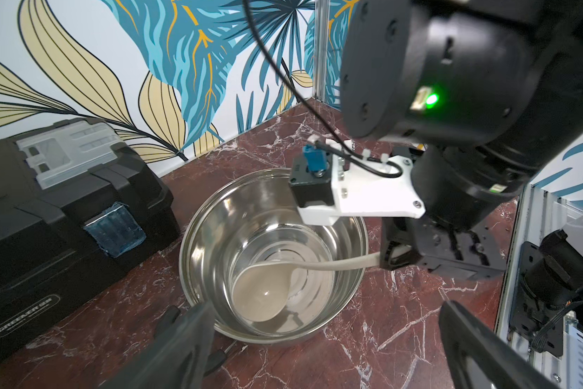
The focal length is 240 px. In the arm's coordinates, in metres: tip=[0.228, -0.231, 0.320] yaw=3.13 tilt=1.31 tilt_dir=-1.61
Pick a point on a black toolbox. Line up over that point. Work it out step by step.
Black toolbox: pixel (61, 200)
Spot straight below the gripper: below the image
Gap right in the image: about -0.309 m
Gap up in the image: about 0.160 m
Image right, in the arm's axes = (cos(yaw), sin(yaw)) = (cos(3.13), sin(3.13)) = (-1.000, 0.012)
Image up, in the arm's axes = (-sin(yaw), cos(yaw)) = (-0.012, -1.000)
Move = gap right * image right + gap up * image up = -0.309 * (-1.000, 0.012) + 0.160 * (-0.012, -1.000) = (0.307, -0.164) m
Goal = tip + move = (0.228, -0.231) + (0.307, -0.164) = (0.535, -0.395) m
Distance to move = sqrt(0.307^2 + (-0.164)^2) = 0.348 m
Lined up before the move (within 0.02 m)? 0.348 >= 0.02, so no
